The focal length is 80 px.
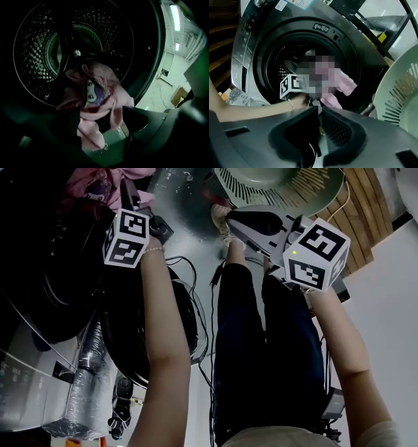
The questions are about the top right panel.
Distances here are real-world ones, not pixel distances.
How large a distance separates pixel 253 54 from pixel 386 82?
18.91 inches

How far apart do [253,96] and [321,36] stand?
47.2 cm

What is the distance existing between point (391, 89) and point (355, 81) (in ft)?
0.616

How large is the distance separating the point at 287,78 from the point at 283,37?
152 millimetres

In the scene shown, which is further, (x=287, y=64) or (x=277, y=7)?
(x=287, y=64)

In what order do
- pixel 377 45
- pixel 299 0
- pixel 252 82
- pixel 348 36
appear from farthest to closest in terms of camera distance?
pixel 377 45 > pixel 252 82 > pixel 348 36 > pixel 299 0

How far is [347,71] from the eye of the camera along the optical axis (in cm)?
33.2

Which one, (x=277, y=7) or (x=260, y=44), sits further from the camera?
(x=260, y=44)

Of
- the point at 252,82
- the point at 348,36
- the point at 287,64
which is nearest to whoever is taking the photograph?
the point at 348,36

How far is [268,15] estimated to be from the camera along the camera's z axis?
0.639ft

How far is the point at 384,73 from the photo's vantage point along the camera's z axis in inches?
13.70

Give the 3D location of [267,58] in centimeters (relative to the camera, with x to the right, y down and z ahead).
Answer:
(-19.2, -10.0, 29.2)

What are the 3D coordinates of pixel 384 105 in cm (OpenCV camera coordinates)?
(20.5, 7.6, 18.3)

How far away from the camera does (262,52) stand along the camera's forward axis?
0.274 metres

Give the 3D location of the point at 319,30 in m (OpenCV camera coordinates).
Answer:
(0.018, -0.188, 0.239)

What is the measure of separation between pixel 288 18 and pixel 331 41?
0.178 meters

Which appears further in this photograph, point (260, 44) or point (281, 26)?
point (260, 44)

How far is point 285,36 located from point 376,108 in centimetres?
38.5

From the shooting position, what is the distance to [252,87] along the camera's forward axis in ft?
1.189

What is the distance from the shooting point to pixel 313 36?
250mm

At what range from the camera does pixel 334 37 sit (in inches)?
9.93

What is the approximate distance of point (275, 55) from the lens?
29.6 centimetres

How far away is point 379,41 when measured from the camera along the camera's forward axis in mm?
387
